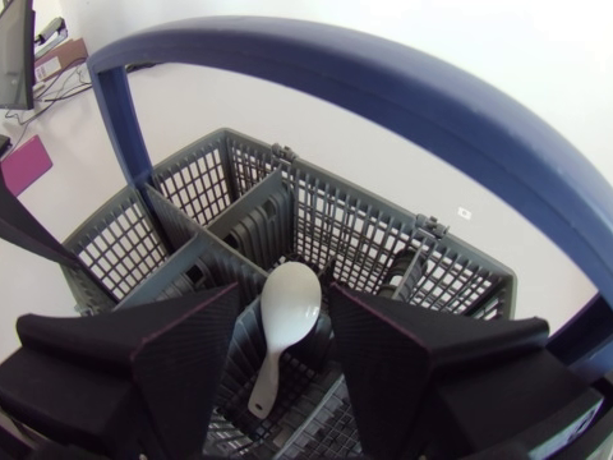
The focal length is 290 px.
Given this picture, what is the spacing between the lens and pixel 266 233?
20.7cm

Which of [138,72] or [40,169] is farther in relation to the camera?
[138,72]

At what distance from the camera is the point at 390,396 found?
0.068 meters

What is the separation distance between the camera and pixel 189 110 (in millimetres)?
456

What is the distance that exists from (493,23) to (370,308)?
1.757 feet

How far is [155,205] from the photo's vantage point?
6.54 inches

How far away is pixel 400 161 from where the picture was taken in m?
0.373

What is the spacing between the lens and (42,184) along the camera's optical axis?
1.088 ft

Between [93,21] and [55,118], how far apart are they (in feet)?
3.775

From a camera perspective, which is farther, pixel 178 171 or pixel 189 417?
pixel 178 171

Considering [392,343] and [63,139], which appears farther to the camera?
[63,139]

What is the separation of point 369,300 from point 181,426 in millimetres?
73

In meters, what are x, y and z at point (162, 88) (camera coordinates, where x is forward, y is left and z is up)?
(0.531, 0.315, 0.311)

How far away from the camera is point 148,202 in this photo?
0.166m

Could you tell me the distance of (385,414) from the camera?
0.232 ft

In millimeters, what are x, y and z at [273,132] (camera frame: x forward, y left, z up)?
(408, 47, 143)

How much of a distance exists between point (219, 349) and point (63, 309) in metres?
0.246

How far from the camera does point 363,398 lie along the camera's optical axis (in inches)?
3.53

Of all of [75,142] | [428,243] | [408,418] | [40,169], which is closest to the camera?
[408,418]

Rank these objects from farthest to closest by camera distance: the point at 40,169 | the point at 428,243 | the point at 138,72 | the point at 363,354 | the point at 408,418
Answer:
1. the point at 138,72
2. the point at 40,169
3. the point at 428,243
4. the point at 363,354
5. the point at 408,418

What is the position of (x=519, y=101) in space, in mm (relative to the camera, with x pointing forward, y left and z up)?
(387, -394, 225)

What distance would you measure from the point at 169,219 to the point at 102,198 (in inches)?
9.29

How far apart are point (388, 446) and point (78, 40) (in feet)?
7.510
